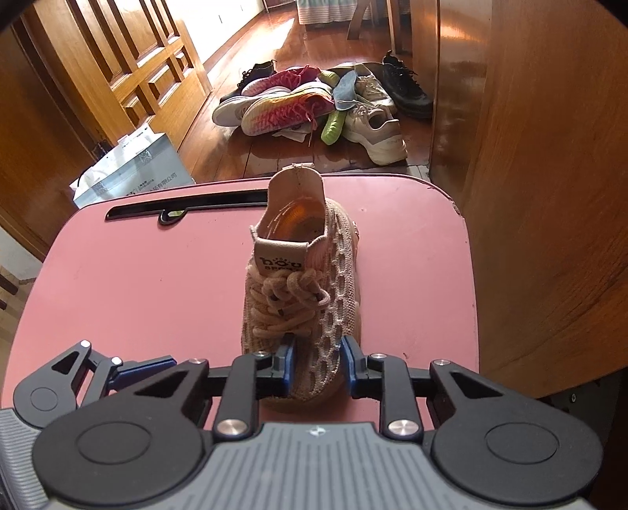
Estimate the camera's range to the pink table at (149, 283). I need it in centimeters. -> Estimated at 25.3 centimeters.
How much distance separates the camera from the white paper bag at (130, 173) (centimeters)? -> Around 41.7 centimeters.
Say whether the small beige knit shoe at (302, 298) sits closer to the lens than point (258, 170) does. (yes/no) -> Yes.
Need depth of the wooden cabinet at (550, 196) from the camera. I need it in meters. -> Depth: 0.139 meters.
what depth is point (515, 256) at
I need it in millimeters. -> The camera is 199 millimeters from point (515, 256).
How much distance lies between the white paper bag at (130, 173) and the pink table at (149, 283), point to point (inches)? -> They're about 11.7 inches apart.
